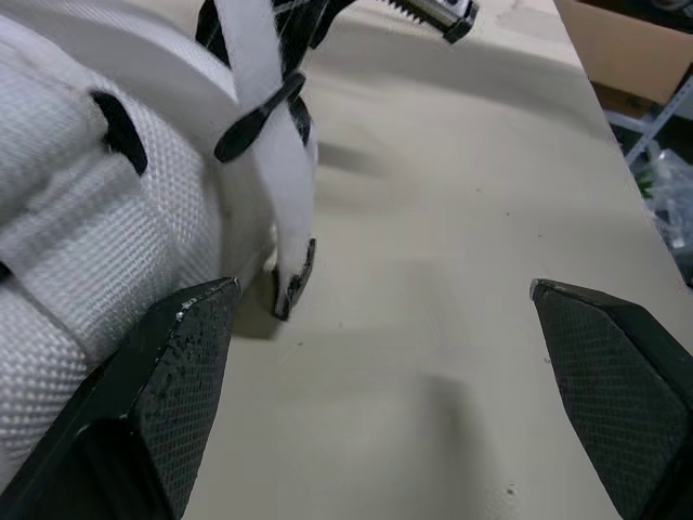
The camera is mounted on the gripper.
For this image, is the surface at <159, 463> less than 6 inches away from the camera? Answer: Yes
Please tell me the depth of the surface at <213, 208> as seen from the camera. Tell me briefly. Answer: Somewhere near 3.7 inches.
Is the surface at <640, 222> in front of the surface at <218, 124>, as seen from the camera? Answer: No
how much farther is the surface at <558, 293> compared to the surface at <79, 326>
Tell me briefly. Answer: 1.2 inches more distance.
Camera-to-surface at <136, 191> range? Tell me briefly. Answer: The depth is 2.9 inches.
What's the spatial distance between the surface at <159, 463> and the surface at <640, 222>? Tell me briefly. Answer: approx 8.0 inches
